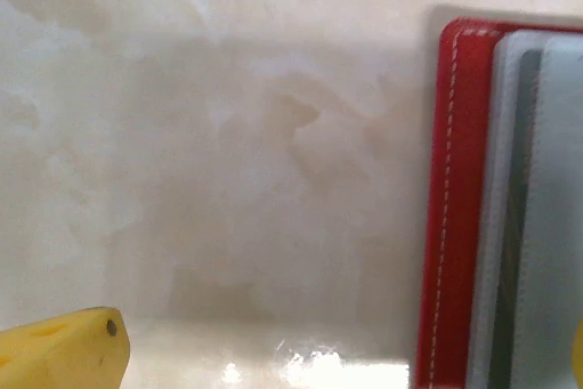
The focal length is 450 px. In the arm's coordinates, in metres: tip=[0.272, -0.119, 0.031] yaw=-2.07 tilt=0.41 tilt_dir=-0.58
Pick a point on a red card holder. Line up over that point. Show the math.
Red card holder: pixel (469, 40)
Spot straight below the gripper: (347, 303)
Gap right in the picture ≈ 0.029 m
Gap up in the picture ≈ 0.065 m
Picture right, in the arm's axes = (cos(yaw), sin(yaw)) = (cos(-2.07), sin(-2.07)) = (-0.479, -0.878)
Picture up, in the arm's axes = (-sin(yaw), cos(yaw)) = (0.878, -0.479)
Move = gap right * picture right + gap up * picture up = 0.029 * (-0.479, -0.878) + 0.065 * (0.878, -0.479) = (0.043, -0.057) m
Target = tip + move = (0.272, -0.119) + (0.043, -0.057) = (0.315, -0.176) m
Distance to move = sqrt(0.043^2 + (-0.057)^2) = 0.071 m
Lined up to begin with (within 0.02 m)? 0.071 >= 0.02, so no
